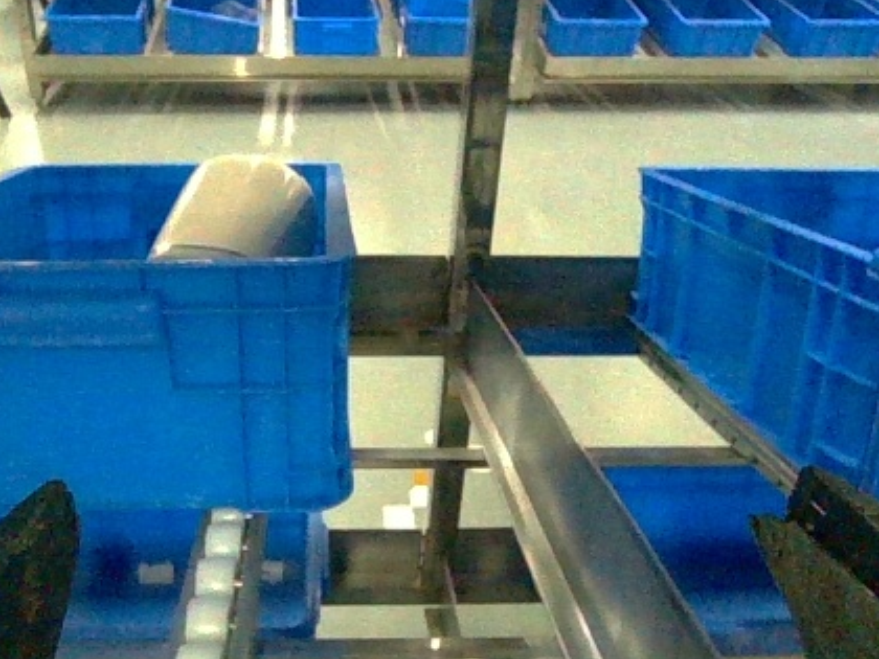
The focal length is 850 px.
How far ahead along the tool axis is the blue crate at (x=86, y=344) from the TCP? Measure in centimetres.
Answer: Approx. 32.9 centimetres.
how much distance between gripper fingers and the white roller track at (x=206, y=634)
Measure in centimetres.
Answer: The gap is 37.9 centimetres.
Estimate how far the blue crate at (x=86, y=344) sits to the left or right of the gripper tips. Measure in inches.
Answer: It's 6.2 inches to the left.
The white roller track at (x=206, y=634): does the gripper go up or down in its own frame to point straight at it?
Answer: It's down in the gripper's frame.
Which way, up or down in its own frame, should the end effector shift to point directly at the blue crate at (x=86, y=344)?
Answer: The gripper should go down.
